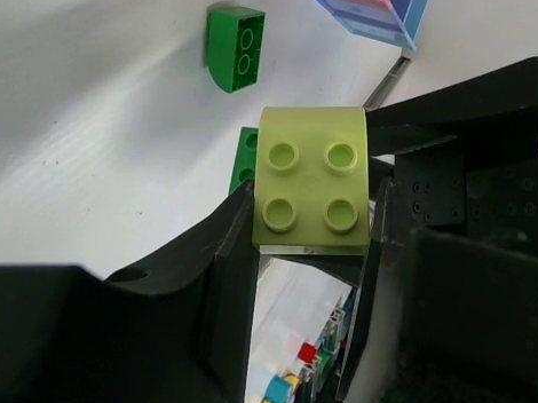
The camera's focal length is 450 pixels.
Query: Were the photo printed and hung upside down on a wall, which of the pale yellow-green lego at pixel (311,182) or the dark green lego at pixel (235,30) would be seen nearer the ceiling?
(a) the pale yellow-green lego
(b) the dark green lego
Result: a
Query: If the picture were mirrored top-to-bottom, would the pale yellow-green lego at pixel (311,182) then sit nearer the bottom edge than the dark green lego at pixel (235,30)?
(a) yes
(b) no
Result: b
